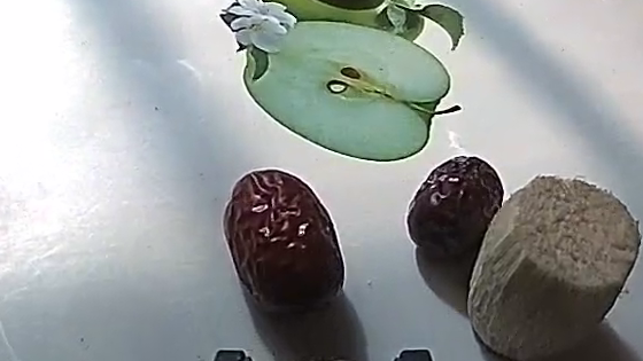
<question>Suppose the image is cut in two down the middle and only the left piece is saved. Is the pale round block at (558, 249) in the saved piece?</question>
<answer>no</answer>
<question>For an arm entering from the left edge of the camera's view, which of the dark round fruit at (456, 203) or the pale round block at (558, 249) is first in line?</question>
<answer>the dark round fruit</answer>
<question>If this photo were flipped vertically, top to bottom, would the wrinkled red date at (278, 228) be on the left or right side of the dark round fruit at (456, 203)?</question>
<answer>left</answer>
